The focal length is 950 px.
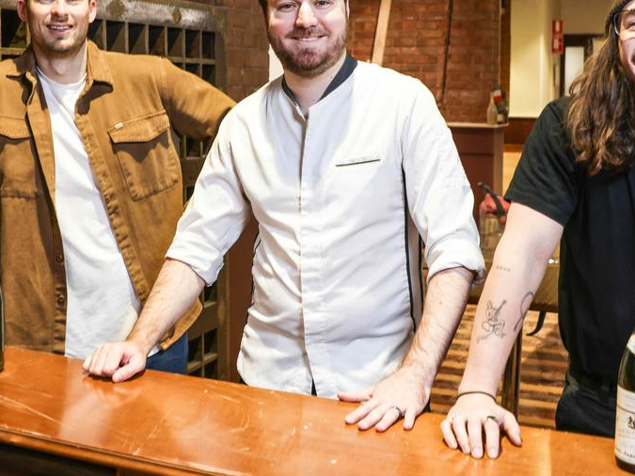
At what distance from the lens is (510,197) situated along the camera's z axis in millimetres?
1726

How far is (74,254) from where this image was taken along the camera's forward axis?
255 centimetres

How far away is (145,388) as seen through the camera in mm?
1676

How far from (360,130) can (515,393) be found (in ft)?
5.19

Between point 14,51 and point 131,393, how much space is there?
1.90 meters

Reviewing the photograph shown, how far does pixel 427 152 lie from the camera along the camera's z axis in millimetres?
1917

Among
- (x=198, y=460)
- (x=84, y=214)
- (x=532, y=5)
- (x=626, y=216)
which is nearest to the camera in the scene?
(x=198, y=460)

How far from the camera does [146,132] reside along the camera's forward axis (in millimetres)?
2641

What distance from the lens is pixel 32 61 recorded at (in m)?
2.55

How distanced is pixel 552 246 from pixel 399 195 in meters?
0.39

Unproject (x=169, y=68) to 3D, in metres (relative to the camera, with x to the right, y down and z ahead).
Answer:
(-0.44, -0.50, 2.81)

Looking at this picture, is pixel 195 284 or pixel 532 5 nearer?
pixel 195 284

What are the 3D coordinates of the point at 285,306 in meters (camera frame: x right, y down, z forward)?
(-0.07, 0.14, 2.00)

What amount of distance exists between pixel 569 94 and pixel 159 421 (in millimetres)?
941

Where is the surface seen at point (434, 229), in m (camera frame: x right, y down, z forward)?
(0.23, -0.02, 1.85)

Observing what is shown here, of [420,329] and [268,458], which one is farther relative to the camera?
[420,329]

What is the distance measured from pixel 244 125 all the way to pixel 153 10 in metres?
1.85

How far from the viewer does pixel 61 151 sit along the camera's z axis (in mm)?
2543

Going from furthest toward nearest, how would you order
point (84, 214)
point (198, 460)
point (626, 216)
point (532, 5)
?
point (532, 5) → point (84, 214) → point (626, 216) → point (198, 460)

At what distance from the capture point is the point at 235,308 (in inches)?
170

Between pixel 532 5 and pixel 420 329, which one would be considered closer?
pixel 420 329

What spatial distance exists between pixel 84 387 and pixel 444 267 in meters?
0.69

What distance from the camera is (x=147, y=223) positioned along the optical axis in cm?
263
